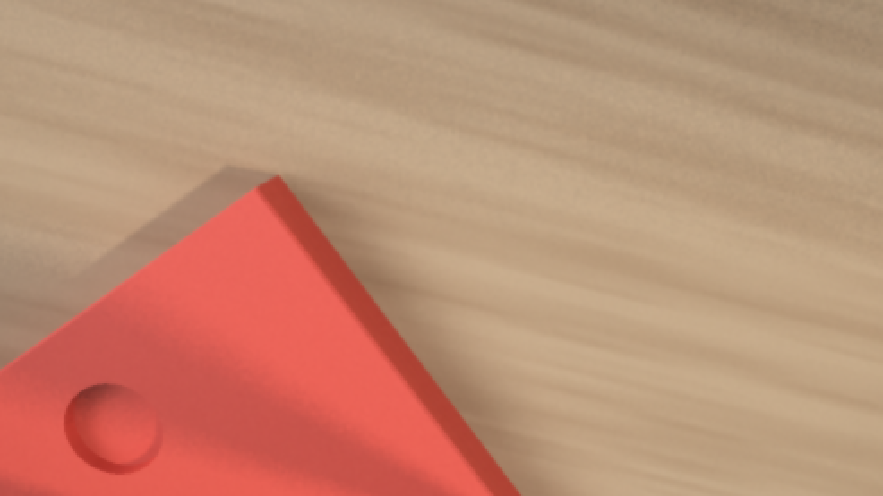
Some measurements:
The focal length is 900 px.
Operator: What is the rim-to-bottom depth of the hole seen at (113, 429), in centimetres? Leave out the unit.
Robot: 0.4
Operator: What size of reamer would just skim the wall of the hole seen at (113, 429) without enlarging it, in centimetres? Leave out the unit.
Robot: 1.8
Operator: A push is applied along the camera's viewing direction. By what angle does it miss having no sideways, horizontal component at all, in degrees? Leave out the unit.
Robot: 15
